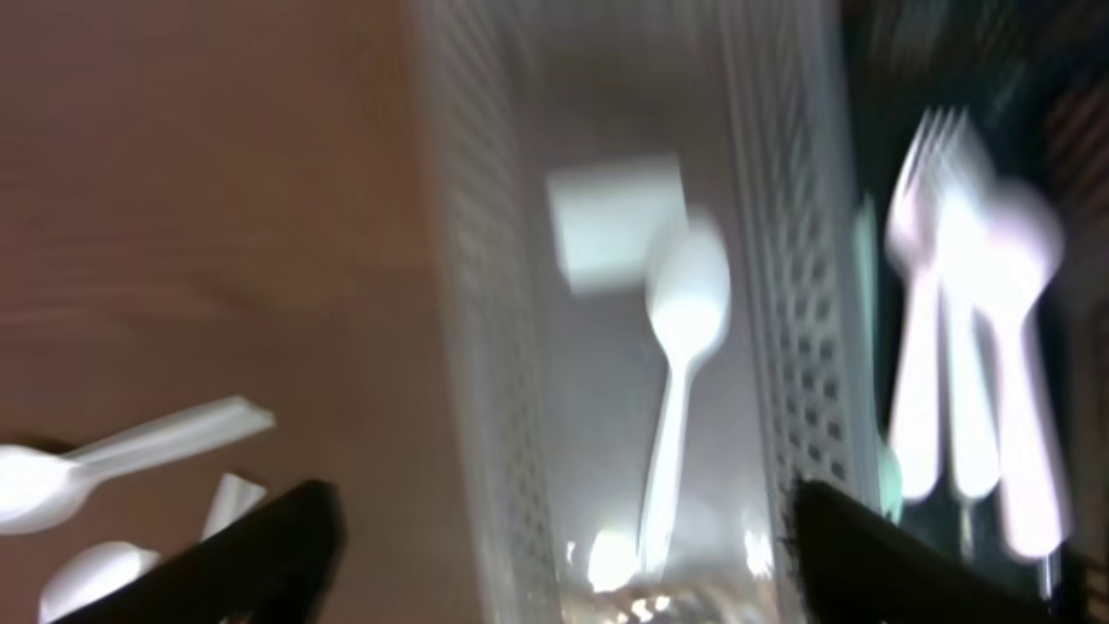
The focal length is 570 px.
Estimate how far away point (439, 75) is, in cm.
28.6
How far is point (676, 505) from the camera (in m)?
0.276
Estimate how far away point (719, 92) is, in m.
0.273
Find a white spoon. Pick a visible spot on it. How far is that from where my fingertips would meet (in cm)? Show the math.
Where the fingertips would meet: pixel (553, 511), depth ≈ 9.5 cm
White spoon: pixel (1014, 267), depth ≈ 24.6 cm
Forward = object depth - fingertip depth = 24.6 - 9.5 = 15.1 cm
Right of the fingertips ≈ 20.2 cm
Down from the fingertips ≈ -5.3 cm
Straight-line distance = sqrt(forward^2 + right^2 + down^2) = sqrt(15.1^2 + 20.2^2 + (-5.3)^2) = 25.8 cm
